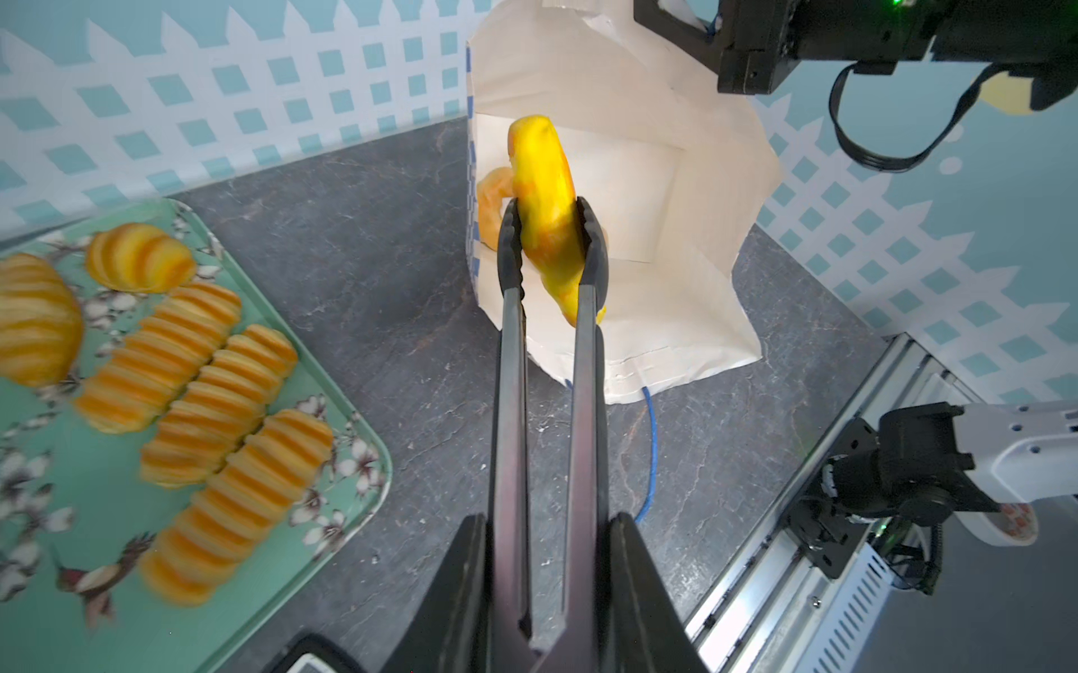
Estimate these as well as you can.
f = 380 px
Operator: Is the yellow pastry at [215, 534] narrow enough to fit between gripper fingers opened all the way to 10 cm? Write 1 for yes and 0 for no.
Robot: 1
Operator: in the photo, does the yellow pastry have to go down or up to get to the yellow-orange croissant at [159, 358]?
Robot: Up
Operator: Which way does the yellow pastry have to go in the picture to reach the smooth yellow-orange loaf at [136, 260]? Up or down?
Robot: Up
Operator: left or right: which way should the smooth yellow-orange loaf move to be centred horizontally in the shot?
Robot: Right
